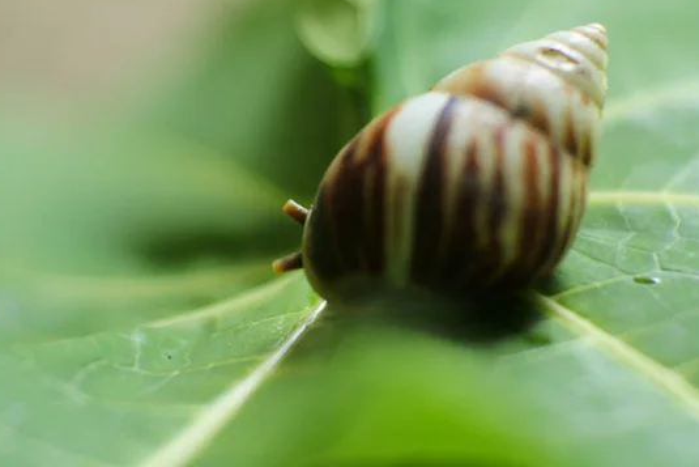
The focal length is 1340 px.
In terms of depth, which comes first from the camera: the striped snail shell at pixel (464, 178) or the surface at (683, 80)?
the striped snail shell at pixel (464, 178)
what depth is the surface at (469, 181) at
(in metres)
0.150 m
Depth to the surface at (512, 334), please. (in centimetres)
15.0 cm
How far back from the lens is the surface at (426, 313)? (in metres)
0.154 m
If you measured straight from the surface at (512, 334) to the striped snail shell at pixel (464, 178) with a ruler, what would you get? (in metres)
0.018 m
